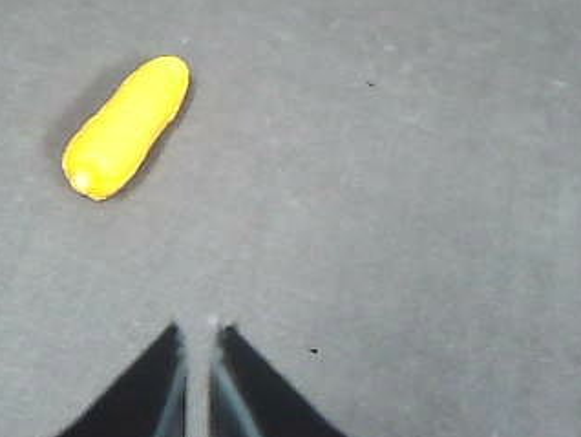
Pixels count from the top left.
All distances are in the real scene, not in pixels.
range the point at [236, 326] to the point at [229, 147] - 0.14 m.
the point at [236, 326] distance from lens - 0.51 m.
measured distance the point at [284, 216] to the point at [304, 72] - 0.14 m.
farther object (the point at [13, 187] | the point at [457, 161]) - The point at [457, 161].
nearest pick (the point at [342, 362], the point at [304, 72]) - The point at [342, 362].
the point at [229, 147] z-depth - 0.58 m.
